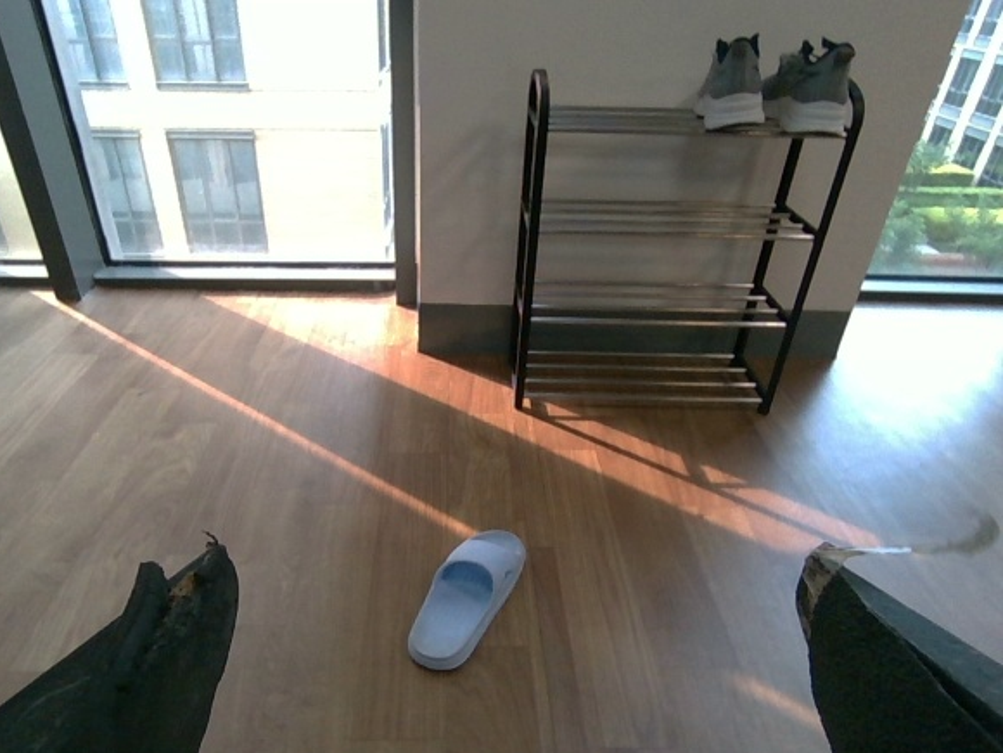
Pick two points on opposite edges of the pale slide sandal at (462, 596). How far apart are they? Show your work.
Actual span ≈ 8.0 cm
Opposite edges: (434, 578), (493, 617)
Span in the image = sqrt((493 - 434)^2 + (617 - 578)^2) = 71 px
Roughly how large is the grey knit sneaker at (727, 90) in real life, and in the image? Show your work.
Actual span ≈ 12.5 cm
Opposite edges: (723, 41), (730, 125)
Span in the image = sqrt((730 - 723)^2 + (125 - 41)^2) = 84 px
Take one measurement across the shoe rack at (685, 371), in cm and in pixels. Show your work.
Actual span ≈ 46.8 cm
Opposite edges: (680, 403), (691, 114)
Span in the image = sqrt((691 - 680)^2 + (403 - 114)^2) = 289 px
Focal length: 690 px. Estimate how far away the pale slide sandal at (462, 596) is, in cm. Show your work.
Distance from the camera = focal length * actual span / span in the image = 690 * 8.0 / 71 = 77.7 cm
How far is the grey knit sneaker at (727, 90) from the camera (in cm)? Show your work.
Distance from the camera = focal length * actual span / span in the image = 690 * 12.5 / 84 = 102.7 cm
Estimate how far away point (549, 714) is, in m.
0.69
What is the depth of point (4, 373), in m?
1.25
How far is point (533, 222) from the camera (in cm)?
102.8
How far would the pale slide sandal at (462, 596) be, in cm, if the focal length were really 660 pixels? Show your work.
Distance from the camera = focal length * actual span / span in the image = 660 * 8.0 / 71 = 74.4 cm
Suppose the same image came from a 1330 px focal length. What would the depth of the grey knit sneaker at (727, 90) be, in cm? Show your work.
Distance from the camera = focal length * actual span / span in the image = 1330 * 12.5 / 84 = 197.9 cm
